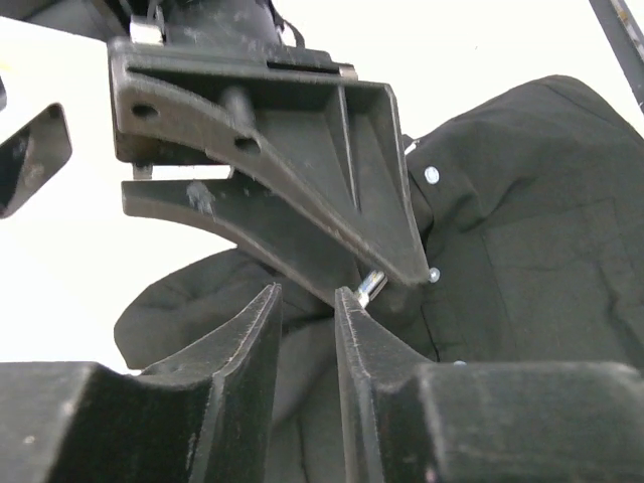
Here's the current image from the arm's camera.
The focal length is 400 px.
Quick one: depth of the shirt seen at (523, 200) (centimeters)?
32.2
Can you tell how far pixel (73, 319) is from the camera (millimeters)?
411
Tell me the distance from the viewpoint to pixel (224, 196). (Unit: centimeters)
18.5
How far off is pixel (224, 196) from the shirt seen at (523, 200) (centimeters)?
25.1
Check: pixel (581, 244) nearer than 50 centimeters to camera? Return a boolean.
true
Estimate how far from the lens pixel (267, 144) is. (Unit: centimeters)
13.5
